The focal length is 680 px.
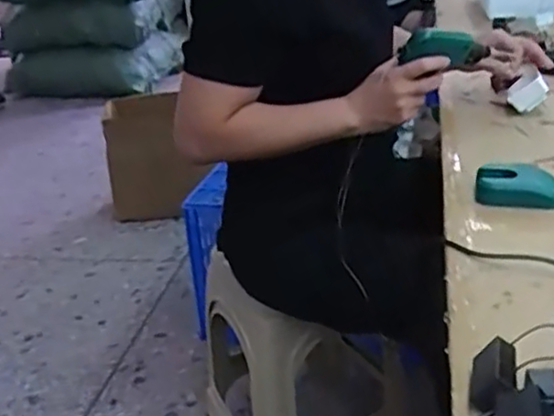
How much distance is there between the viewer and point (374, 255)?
3.555 feet

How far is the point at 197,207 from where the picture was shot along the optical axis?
5.827 ft

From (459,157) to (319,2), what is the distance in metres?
0.406

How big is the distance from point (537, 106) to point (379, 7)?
289mm

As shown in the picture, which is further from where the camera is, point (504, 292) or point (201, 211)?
point (201, 211)

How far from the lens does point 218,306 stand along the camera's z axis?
4.293 ft

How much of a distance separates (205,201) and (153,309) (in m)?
0.487

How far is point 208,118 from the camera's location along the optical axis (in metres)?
0.857

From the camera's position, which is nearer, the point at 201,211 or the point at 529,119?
the point at 529,119

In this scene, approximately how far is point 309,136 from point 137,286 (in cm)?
142.7

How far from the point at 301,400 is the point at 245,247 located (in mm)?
802

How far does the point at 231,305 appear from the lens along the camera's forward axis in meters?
1.283

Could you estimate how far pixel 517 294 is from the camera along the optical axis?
1.940 feet

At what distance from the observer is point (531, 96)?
0.972m

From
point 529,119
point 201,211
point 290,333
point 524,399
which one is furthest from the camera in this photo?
point 201,211

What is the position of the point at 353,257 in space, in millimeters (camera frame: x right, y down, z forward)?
(121, 77, 1069)

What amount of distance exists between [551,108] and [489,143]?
17.1 cm

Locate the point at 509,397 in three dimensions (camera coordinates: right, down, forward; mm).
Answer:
(148, 121, 429)

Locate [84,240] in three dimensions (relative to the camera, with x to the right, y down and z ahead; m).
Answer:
(-0.700, 0.119, 2.511)

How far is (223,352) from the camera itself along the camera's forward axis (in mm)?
1583

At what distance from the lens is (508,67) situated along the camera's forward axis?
0.982m

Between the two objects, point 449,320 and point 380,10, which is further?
point 380,10

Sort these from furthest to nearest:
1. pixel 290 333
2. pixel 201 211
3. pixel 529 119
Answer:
1. pixel 201 211
2. pixel 290 333
3. pixel 529 119
